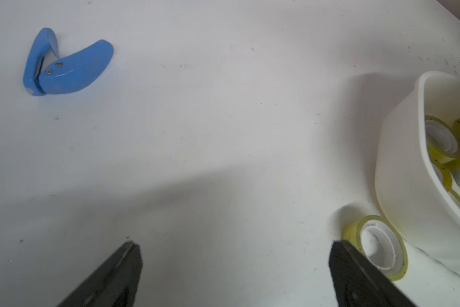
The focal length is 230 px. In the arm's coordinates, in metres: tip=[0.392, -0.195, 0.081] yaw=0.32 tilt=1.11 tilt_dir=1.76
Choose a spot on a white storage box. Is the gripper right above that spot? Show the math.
White storage box: at (420, 210)
Going straight down, the gripper lands at: (210, 265)
Gap right in the image ≈ 0.147 m
Gap up in the image ≈ 0.030 m
Image right, in the arm's axes = (cos(yaw), sin(yaw)) = (cos(0.32), sin(0.32)) = (0.949, 0.315)
Image up, in the arm's axes = (-sin(yaw), cos(yaw)) = (-0.315, 0.949)
Move = gap right × image right + gap up × image up = 0.147 × (0.949, 0.315) + 0.030 × (-0.315, 0.949) = (0.130, 0.075) m
Goal = tip + move = (0.392, -0.195) + (0.130, 0.075) = (0.522, -0.120) m
Length of the move = √(0.130² + 0.075²) = 0.150 m
Lined up (within 0.02 m)? 0.150 ≥ 0.02, so no
